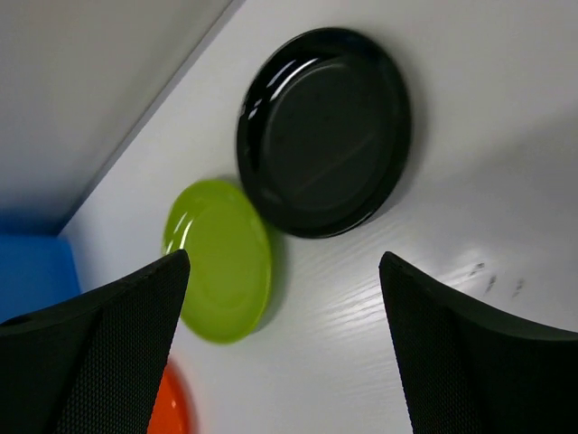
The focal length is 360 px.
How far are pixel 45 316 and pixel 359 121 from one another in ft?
0.701

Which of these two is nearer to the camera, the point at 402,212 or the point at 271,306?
the point at 402,212

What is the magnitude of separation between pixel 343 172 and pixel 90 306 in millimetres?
195

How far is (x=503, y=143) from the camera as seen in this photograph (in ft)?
0.651

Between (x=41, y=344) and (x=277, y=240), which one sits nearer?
(x=41, y=344)

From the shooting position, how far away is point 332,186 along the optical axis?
259mm

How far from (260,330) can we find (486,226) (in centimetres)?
20.2

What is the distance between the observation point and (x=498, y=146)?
200 mm

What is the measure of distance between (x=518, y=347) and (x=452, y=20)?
21.8cm

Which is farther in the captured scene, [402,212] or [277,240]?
[277,240]

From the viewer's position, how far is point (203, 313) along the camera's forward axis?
345 mm

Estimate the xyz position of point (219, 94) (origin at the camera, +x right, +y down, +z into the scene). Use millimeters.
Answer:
(-75, -115, 340)

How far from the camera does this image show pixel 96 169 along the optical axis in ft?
1.637

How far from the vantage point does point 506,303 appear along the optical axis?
7.83 inches

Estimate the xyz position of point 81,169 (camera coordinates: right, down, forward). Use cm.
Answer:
(-29.8, -6.2, 48.7)

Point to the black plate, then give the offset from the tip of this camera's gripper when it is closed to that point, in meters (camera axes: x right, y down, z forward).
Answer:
[323, 131], offset (0.026, -0.081, 0.116)

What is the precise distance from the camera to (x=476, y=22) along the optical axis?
8.09 inches

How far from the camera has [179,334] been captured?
1.254 ft
